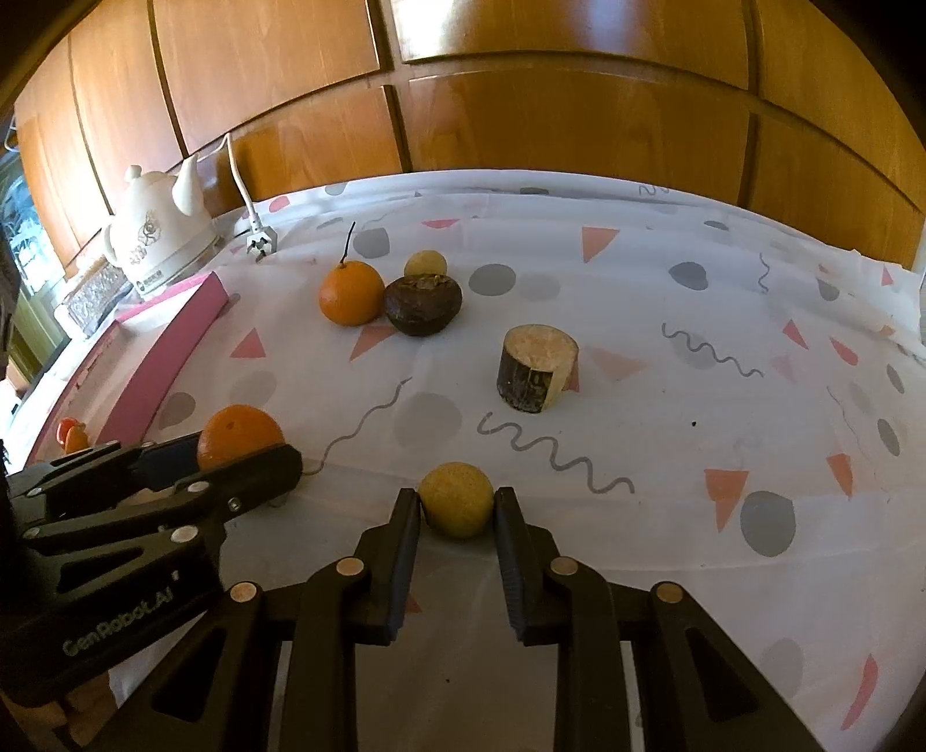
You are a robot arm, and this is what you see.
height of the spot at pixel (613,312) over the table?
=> It's 0 mm up.
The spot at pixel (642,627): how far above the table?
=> It's 36 mm up.
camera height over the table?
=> The camera is at 119 mm.
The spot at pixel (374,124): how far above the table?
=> Its height is 100 mm.
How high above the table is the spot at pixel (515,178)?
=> It's 25 mm up.
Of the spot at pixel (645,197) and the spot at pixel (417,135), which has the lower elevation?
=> The spot at pixel (645,197) is lower.
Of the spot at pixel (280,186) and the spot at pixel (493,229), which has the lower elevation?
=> The spot at pixel (493,229) is lower.
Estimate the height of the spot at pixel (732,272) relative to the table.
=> It's 18 mm up.
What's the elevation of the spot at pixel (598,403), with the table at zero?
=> It's 0 mm up.
